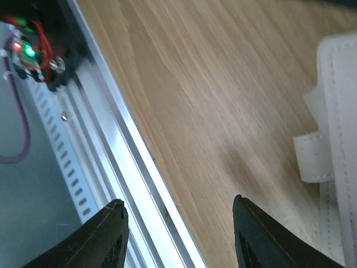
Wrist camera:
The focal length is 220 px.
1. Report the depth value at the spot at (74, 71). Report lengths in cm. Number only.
21.6
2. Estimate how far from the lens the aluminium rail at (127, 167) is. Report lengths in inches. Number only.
7.4
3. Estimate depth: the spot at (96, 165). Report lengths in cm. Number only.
21.2
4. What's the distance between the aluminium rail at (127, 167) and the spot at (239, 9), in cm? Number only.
13.9
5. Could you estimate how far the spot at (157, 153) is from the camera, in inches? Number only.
6.6
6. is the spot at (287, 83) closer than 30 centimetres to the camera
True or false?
true
